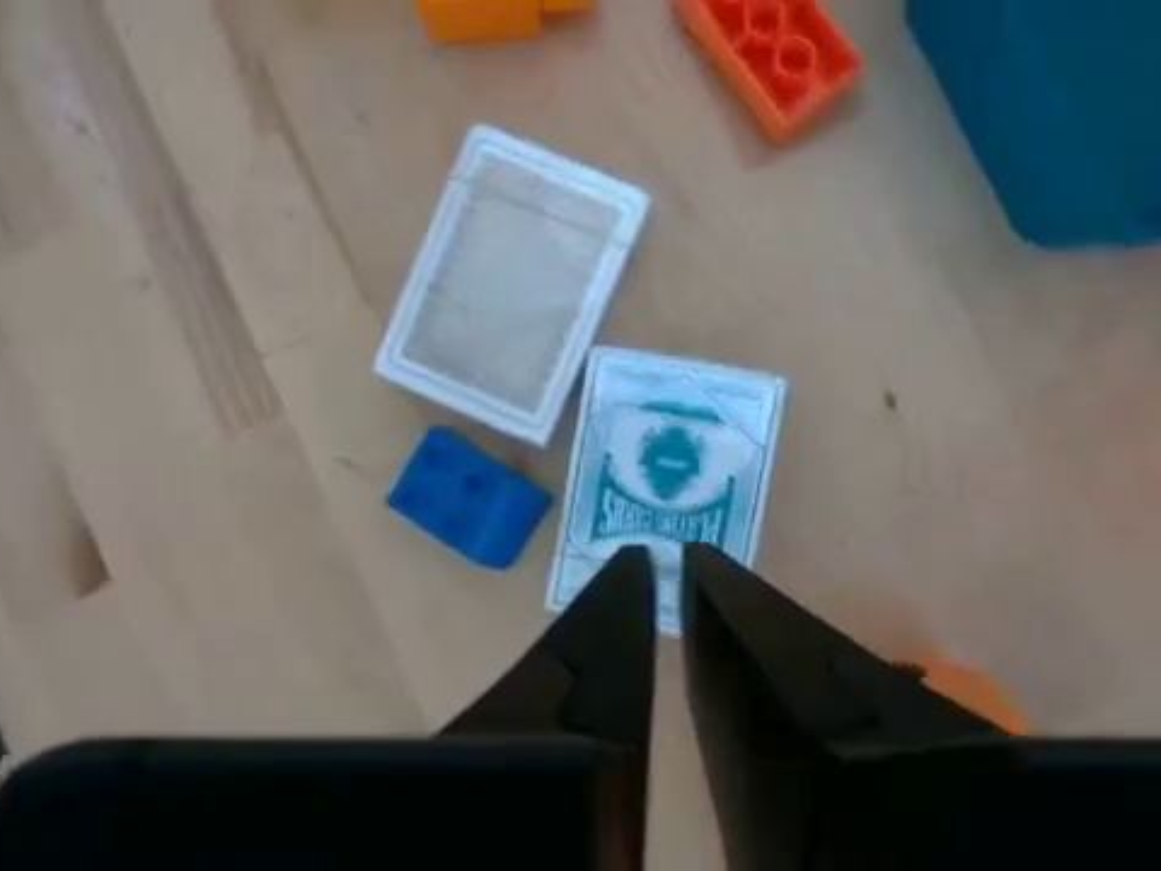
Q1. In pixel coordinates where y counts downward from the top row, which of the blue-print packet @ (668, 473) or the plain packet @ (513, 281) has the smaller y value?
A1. the plain packet

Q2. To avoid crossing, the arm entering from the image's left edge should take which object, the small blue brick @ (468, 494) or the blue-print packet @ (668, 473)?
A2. the small blue brick

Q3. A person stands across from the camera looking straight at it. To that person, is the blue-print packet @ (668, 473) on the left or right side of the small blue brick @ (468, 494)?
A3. left

